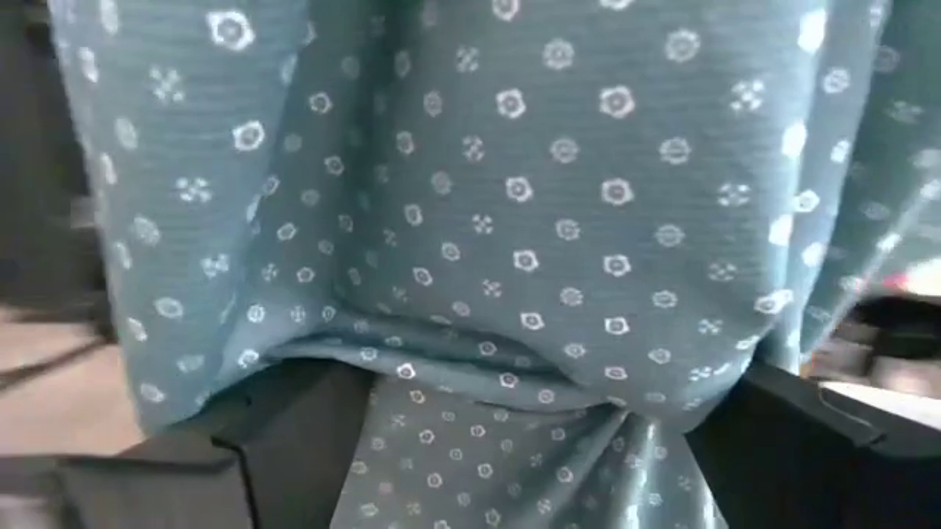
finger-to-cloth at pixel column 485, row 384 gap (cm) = 3.1
